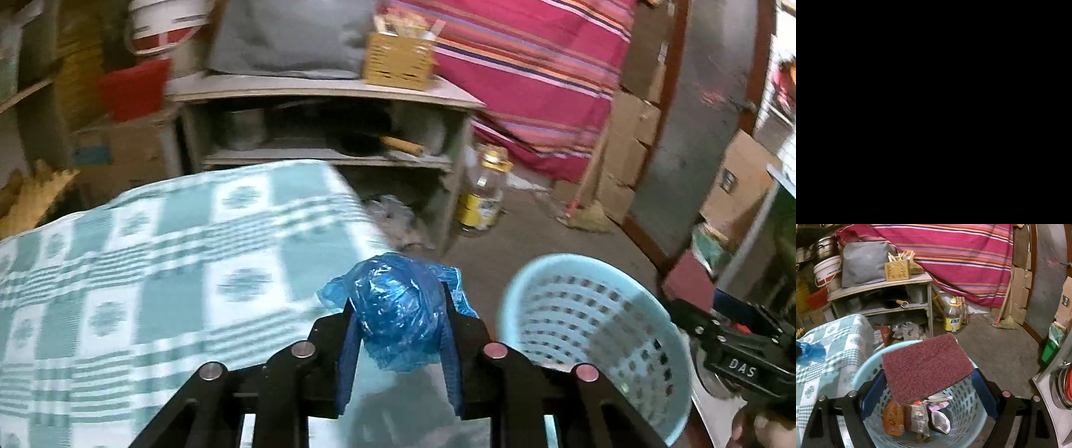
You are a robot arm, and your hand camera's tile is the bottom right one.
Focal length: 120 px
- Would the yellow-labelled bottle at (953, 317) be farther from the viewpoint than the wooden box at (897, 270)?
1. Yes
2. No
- 1. Yes
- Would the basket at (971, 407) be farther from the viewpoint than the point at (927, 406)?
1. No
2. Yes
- 1. No
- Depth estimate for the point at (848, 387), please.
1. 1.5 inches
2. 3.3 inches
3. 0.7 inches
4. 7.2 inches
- 4. 7.2 inches
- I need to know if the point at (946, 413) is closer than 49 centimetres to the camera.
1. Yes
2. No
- 1. Yes
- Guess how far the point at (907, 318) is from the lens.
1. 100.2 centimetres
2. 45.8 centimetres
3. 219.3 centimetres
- 1. 100.2 centimetres
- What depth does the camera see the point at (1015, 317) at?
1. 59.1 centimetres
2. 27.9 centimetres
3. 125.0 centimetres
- 3. 125.0 centimetres
